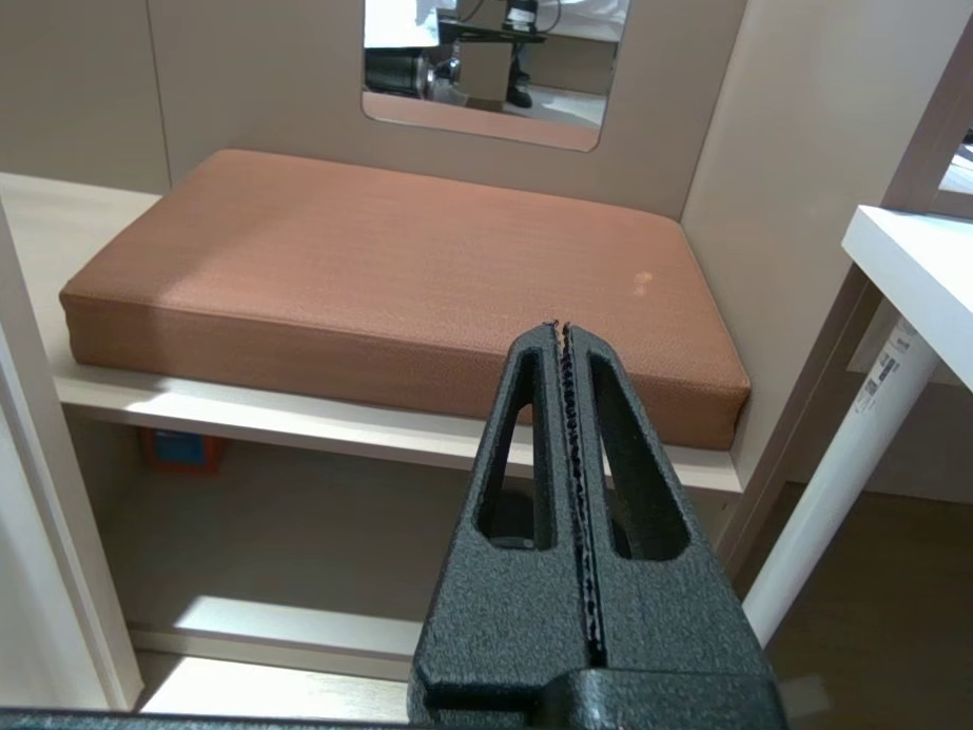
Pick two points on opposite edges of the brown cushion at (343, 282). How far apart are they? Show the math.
Real span ~ 66.7 cm
Endpoints: (103, 248), (729, 337)
Span in pixels = sqrt((729 - 103)**2 + (337 - 248)**2) = 632 px
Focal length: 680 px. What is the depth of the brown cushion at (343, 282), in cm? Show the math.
Depth = focal length * real span / span in pixels = 680 * 66.7 / 632 = 71.8 cm
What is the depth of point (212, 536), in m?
0.96
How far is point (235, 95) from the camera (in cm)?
94.9
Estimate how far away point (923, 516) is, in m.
1.25
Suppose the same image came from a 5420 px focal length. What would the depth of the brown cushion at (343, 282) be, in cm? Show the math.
Depth = focal length * real span / span in pixels = 5420 * 66.7 / 632 = 572.0 cm
